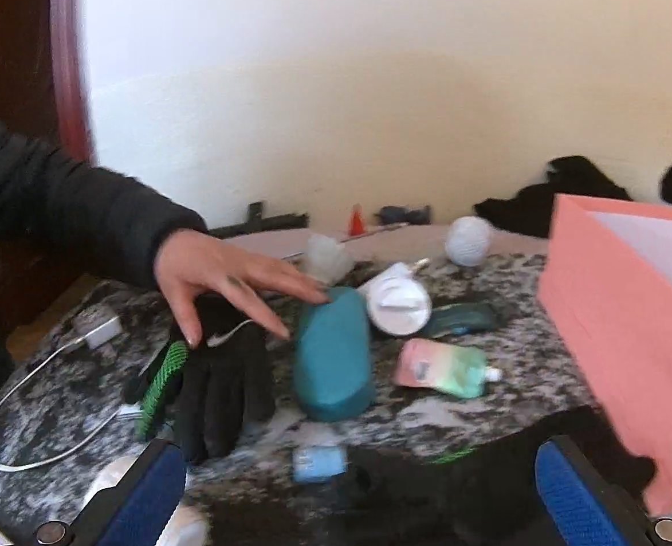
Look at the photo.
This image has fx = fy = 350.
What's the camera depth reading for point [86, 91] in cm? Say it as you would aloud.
Seventy-five centimetres.
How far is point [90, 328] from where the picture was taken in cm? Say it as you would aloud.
Forty-one centimetres.
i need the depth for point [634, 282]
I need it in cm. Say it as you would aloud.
Twenty-four centimetres.
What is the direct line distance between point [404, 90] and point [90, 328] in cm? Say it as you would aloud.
Sixty-two centimetres.
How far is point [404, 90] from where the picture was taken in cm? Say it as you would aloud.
Sixty-seven centimetres.
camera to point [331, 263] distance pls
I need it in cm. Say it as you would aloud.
Forty-seven centimetres.
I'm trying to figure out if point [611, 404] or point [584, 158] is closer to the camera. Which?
Point [611, 404].
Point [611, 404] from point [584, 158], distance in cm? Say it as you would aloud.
Fifty-six centimetres.
